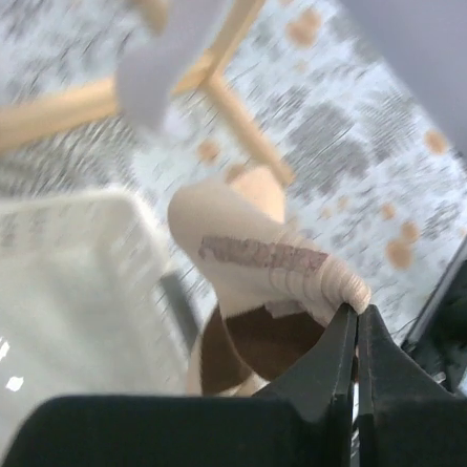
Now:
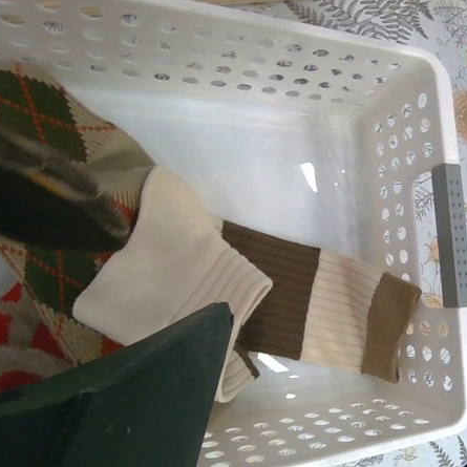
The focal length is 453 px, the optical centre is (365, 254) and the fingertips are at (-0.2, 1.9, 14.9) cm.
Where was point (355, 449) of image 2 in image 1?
out of view
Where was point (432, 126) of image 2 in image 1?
[146, 245]
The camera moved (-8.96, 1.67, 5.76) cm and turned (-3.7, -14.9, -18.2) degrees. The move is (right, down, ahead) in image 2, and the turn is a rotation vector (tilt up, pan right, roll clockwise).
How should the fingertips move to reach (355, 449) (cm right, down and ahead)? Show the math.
Same point in image 1: out of view, so can't triangulate
Depth ≈ 20.7 cm
Right of the camera = (x − centre x) × depth ÷ focal length = (355 − 365) × 20.7 ÷ 453 = -0.5 cm
Down from the camera = (y − centre y) × depth ÷ focal length = (449 − 254) × 20.7 ÷ 453 = 8.9 cm
Offset = (right, down, depth) − fingertips = (-0.5, 8.9, 20.7) − (-0.2, 1.9, 14.9) = (-0.3, 7.0, 5.8) cm
Would the fingertips close on that exact spot? no
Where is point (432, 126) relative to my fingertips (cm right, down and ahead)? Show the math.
Same point in image 1: (146, 245)
Lens distortion: small
Without the rotation = (146, 245) rotated by (3.7, 14.9, 18.2) degrees = (292, 173)
Disparity in x = 292 − 432 = -140 px
Pixels from centre = 292 − 365 = -73 px
Depth = (focal length × move right − pixels from centre × move ahead) ÷ disparity = (453 × (-8.96) − (-73) × 5.76) ÷ (-140) = (-4058.88 − (-420.48)) ÷ (-140) = -3638.4 ÷ (-140) = 26.0 cm
Right of the camera = (x − centre x) × depth ÷ focal length = (432 − 365) × 26.0 ÷ 453 = 3.8 cm
Down from the camera = (y − centre y) × depth ÷ focal length = (126 − 254) × 26.0 ÷ 453 = -7.3 cm
Offset = (right, down, depth) − fingertips = (3.8, -7.3, 26.0) − (-0.2, 1.9, 14.9) = (4.0, -9.2, 11.1) cm
Would the fingertips close on that exact spot? no
